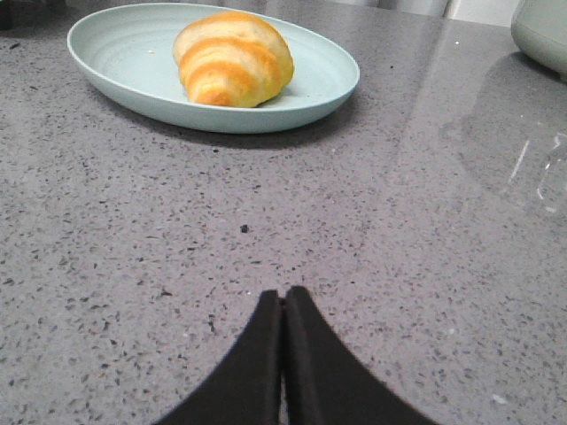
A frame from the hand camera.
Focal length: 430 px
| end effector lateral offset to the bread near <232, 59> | 3.2 cm to the left |
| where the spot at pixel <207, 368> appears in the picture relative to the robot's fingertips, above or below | below |
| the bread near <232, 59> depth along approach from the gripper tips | 18.9 cm |
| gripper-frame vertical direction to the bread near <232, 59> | up |
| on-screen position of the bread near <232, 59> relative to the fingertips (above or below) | above |
